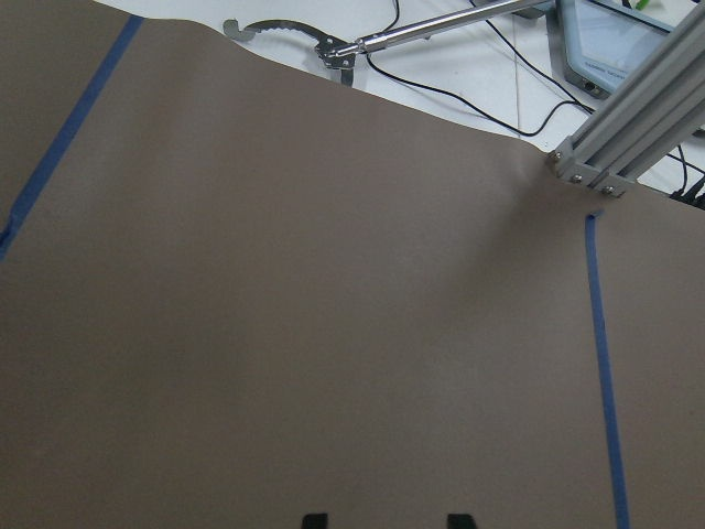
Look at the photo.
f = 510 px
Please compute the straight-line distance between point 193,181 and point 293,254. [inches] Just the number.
3.3
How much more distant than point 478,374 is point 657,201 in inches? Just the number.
5.7
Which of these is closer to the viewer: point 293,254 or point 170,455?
point 170,455
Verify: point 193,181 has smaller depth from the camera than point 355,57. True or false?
True.
